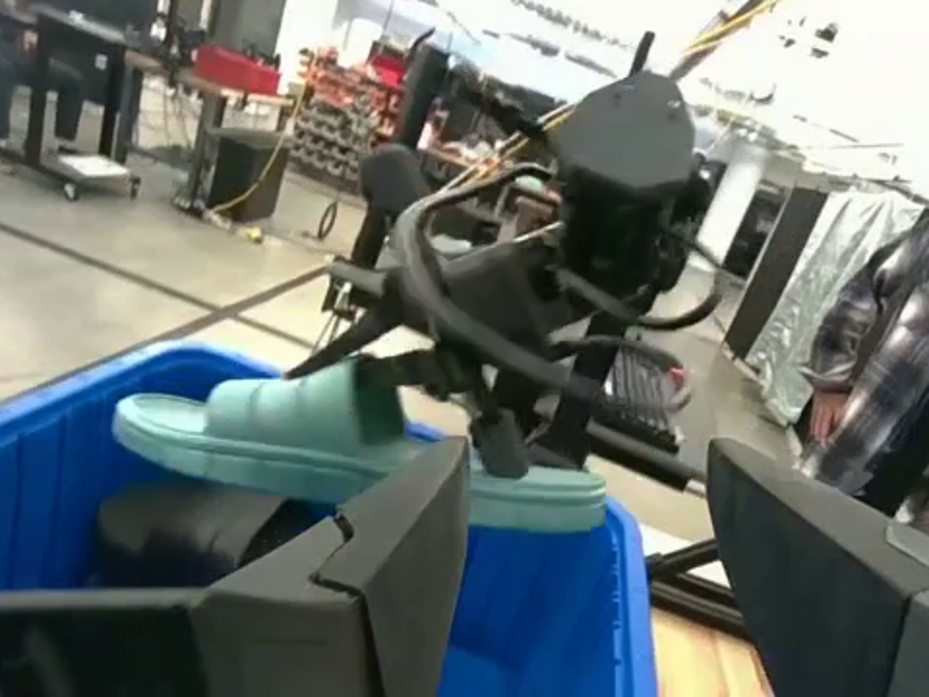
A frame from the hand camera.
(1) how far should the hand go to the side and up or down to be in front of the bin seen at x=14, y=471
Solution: 333 mm left, 144 mm down.
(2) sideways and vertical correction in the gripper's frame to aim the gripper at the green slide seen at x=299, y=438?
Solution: 138 mm left, 103 mm down.
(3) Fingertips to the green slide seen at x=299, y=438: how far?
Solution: About 268 mm.
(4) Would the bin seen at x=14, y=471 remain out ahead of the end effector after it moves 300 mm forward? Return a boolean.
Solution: False
